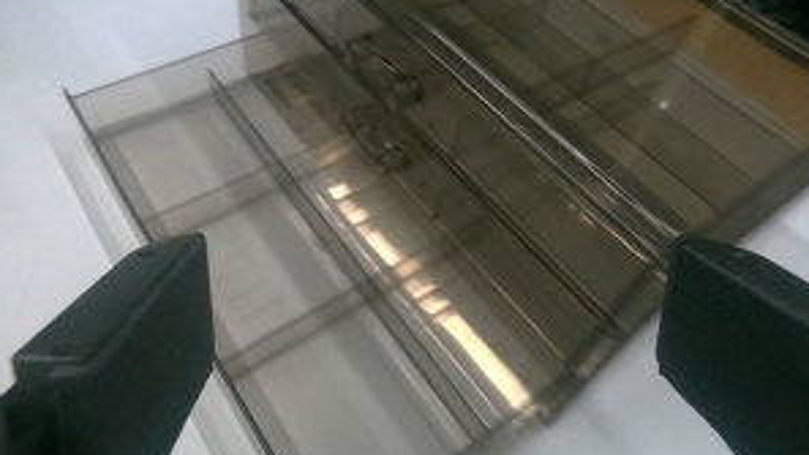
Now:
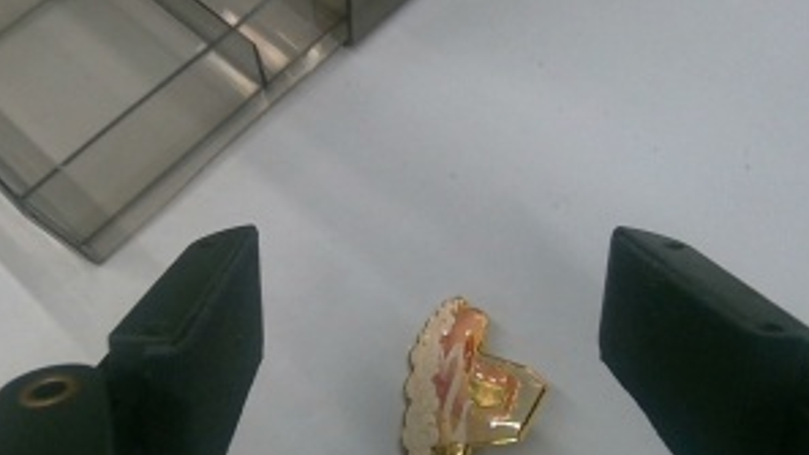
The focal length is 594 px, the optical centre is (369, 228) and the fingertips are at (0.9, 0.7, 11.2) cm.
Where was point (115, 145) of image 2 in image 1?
out of view
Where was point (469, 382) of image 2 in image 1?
out of view
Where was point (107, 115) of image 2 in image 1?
[356, 441]
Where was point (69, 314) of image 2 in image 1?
out of view
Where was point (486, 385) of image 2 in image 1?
out of view
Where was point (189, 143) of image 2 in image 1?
out of view
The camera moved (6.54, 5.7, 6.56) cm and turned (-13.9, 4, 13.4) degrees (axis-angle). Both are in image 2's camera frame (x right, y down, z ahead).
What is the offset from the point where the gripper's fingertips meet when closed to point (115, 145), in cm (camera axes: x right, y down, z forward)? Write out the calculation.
Match in image 1: out of view, so can't triangulate
Depth by eye: about 16.0 cm
Right of the camera = (x - centre x) * depth / focal length = (115 - 369) * 16.0 / 594 = -6.8 cm
Down from the camera = (y - centre y) * depth / focal length = (145 - 228) * 16.0 / 594 = -2.2 cm
Offset = (right, down, depth) - fingertips = (-6.8, -2.2, 16.0) - (0.9, 0.7, 11.2) = (-7.7, -2.9, 4.8) cm
Would closing now pinch that exact spot? no
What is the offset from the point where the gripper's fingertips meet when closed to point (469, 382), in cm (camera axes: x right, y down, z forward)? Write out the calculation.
Match in image 1: out of view, so can't triangulate
Depth by eye: about 12.9 cm
Right of the camera = (x - centre x) * depth / focal length = (469 - 369) * 12.9 / 594 = 2.2 cm
Down from the camera = (y - centre y) * depth / focal length = (382 - 228) * 12.9 / 594 = 3.3 cm
Offset = (right, down, depth) - fingertips = (2.2, 3.3, 12.9) - (0.9, 0.7, 11.2) = (1.3, 2.6, 1.7) cm
Would closing now pinch that exact spot? no
